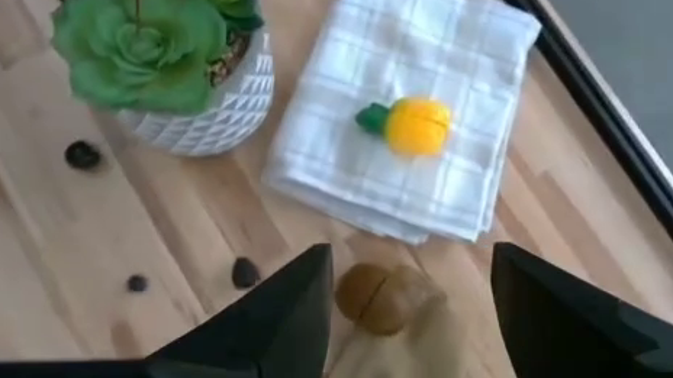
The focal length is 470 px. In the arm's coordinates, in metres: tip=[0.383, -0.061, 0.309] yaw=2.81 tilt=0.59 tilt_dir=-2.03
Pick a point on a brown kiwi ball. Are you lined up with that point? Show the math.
Brown kiwi ball: at (380, 299)
Spot straight below the gripper: (357, 280)
Error right in the picture: about 0.018 m
Error up in the picture: about -0.014 m
Picture right, in the arm's axes = (cos(yaw), sin(yaw)) = (cos(2.81), sin(2.81)) = (-0.946, 0.326)
Picture up, in the arm's axes = (-sin(yaw), cos(yaw)) = (-0.326, -0.946)
Move = error right * picture right + error up * picture up = 0.018 * (-0.946, 0.326) + (-0.014) * (-0.326, -0.946) = (-0.012, 0.019) m
Goal = tip + move = (0.383, -0.061) + (-0.012, 0.019) = (0.371, -0.042) m
Length of the move = sqrt((-0.012)^2 + 0.019^2) = 0.022 m
Lined up (within 0.02 m)? 0.022 >= 0.02, so no
